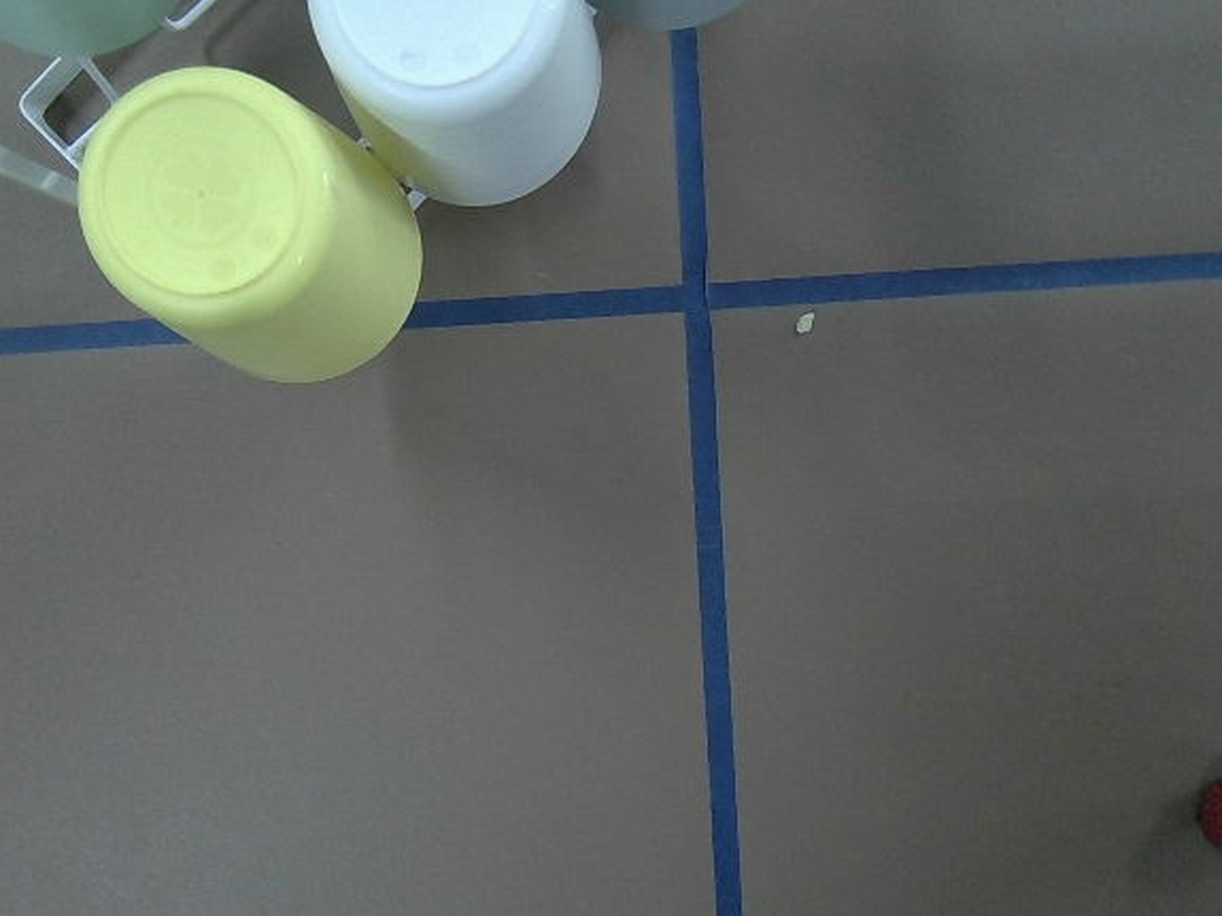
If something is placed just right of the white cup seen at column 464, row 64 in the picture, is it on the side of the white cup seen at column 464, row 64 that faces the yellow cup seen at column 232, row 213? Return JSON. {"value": "no"}
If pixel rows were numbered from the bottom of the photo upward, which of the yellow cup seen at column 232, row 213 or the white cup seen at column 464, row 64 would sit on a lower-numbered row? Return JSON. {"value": "the yellow cup"}
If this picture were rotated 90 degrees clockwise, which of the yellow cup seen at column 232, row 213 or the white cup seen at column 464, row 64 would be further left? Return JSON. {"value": "the yellow cup"}
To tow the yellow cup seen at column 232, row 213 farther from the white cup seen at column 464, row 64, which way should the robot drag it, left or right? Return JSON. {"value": "left"}
